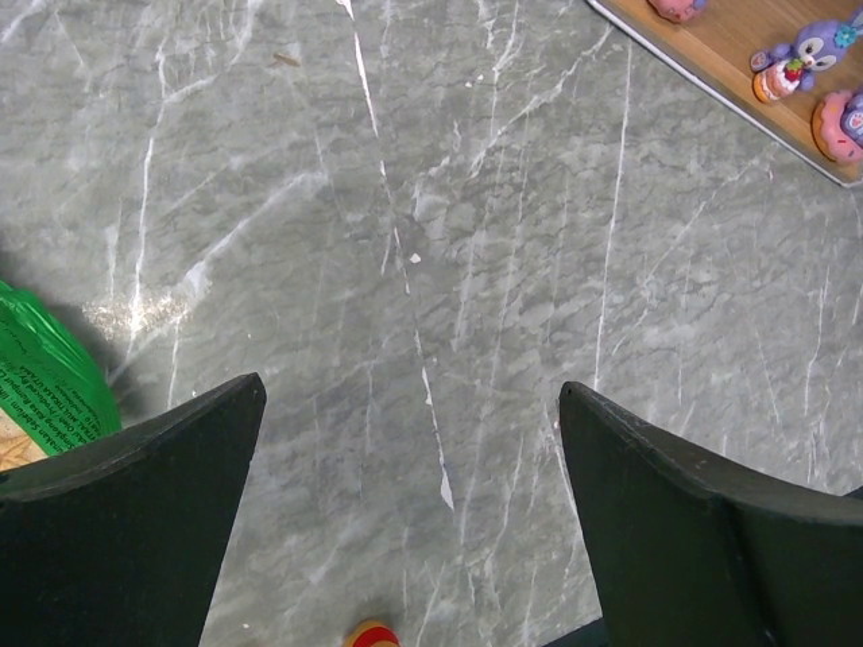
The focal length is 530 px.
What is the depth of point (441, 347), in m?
0.319
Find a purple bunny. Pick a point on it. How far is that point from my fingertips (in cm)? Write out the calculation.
Where the fingertips would meet: at (408, 389), depth ≈ 14.9 cm
Purple bunny: at (823, 43), depth ≈ 37.9 cm
Ahead = object depth - fingertip depth = 37.9 - 14.9 = 23.0 cm
Right of the fingertips ≈ 29.1 cm
Down from the fingertips ≈ -22.3 cm
Distance = √(ahead² + right² + down²) = √(23.0² + 29.1² + (-22.3)²) = 43.3 cm
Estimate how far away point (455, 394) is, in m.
0.321
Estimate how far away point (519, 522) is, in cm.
33.1
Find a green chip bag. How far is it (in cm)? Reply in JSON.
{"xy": [58, 405], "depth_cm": 19.2}
